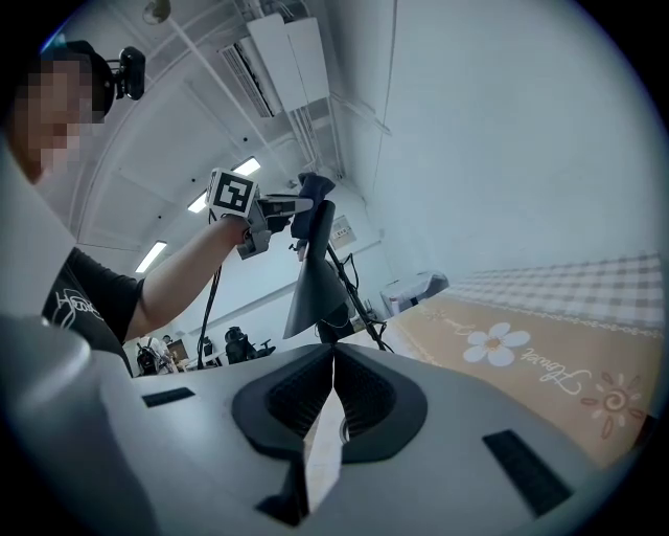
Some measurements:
1. Say the depth of the spot at pixel (386, 131).
The spot at pixel (386, 131) appears at a camera distance of 1.09 m.
2. Which lies at a shorter distance from the camera: the cloth located at (316, 188) or the spot at pixel (362, 143)?
In this photo, of the cloth located at (316, 188) and the spot at pixel (362, 143), the one closer to the camera is the cloth located at (316, 188).
3. Say the depth of the spot at pixel (231, 339).
Along the camera's viewing axis, the spot at pixel (231, 339) is 2.01 m out.
4. What depth would a depth sensor at the camera report for the spot at pixel (400, 203)?
The depth at the spot at pixel (400, 203) is 1.61 m.
5. Less than 6 m from the camera: is that where the spot at pixel (257, 269) is? Yes or no?
Yes.
6. Can you see whether the spot at pixel (245, 217) or the spot at pixel (461, 229) is farther from the camera?
Comparing how far the spot at pixel (245, 217) and the spot at pixel (461, 229) are from the camera, the farther is the spot at pixel (461, 229).
